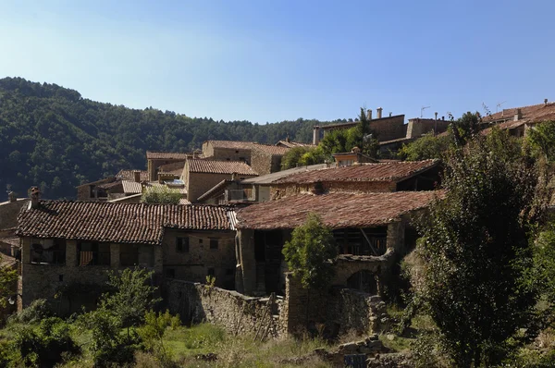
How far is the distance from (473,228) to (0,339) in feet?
60.0

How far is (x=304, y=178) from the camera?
32062 millimetres

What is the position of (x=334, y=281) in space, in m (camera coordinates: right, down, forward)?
(1.88, 3.22, 19.03)

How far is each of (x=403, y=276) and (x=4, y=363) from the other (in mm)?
12575

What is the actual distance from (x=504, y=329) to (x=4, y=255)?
109 feet

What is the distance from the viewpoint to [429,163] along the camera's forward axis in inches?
1011

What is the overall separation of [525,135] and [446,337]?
87.6 ft

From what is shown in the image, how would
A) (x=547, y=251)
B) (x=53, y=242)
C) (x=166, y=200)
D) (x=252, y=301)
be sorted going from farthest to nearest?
(x=166, y=200) > (x=53, y=242) > (x=252, y=301) > (x=547, y=251)

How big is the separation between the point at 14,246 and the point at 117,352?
24070 mm

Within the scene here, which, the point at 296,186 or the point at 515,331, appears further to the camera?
the point at 296,186

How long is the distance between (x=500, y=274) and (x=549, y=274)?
1.04 m

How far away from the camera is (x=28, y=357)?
59.0 ft

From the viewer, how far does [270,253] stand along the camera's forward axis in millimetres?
26562

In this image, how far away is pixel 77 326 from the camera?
68.0 feet

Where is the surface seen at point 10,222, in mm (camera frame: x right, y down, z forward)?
(-22616, 3253, 48906)

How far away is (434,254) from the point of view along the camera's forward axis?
11.6 meters

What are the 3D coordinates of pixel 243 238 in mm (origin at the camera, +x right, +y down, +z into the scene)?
(-1539, 2467, 26312)

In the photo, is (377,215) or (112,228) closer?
(377,215)

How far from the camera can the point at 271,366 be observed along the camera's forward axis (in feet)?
47.4

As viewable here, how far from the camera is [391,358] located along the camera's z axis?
46.4ft

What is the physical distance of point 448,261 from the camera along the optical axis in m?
11.3

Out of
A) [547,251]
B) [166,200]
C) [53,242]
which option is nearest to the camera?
[547,251]

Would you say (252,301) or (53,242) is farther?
(53,242)
